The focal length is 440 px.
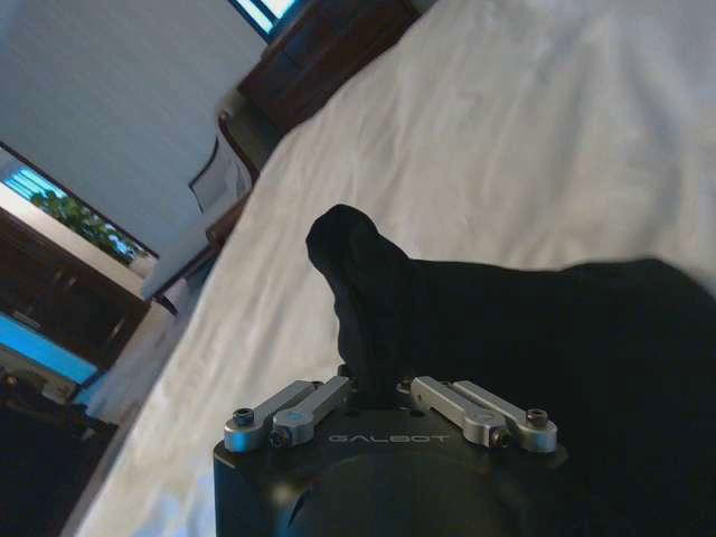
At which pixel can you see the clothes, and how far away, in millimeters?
(537, 337), 236 millimeters

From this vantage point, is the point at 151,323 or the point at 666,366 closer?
the point at 666,366

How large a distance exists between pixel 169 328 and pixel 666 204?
3.914m

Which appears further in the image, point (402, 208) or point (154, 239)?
point (154, 239)

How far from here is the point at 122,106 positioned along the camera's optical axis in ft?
11.573

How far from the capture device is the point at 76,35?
3.218m

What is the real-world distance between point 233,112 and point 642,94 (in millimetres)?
2774

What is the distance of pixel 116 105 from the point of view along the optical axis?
352.4 cm

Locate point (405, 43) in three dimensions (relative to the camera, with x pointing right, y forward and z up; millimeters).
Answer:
(141, 1178, 620)

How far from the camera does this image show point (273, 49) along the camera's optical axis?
274.2 cm

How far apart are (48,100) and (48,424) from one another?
8.358 feet

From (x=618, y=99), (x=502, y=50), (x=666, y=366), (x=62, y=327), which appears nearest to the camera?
(x=666, y=366)

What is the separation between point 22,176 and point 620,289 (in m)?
5.432

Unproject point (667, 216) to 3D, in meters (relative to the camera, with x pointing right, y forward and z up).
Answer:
(0.217, 0.299, 0.038)

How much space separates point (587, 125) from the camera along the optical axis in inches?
16.21

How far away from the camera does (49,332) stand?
4.184 meters

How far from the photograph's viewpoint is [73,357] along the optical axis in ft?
13.929

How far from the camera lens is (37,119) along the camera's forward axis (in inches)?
143.37
